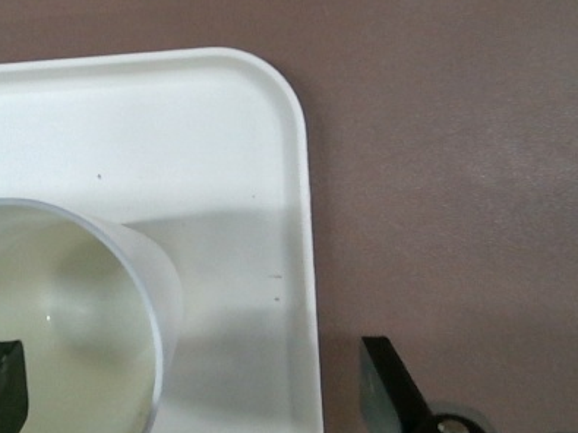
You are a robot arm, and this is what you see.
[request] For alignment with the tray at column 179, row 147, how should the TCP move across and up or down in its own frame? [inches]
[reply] left by 0.3; up by 2.0
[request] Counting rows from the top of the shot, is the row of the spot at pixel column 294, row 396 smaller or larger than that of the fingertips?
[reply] larger
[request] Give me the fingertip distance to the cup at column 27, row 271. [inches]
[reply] 3.1
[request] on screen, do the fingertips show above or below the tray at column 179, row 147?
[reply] below
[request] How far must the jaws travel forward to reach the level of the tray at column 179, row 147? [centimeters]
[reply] 6.0
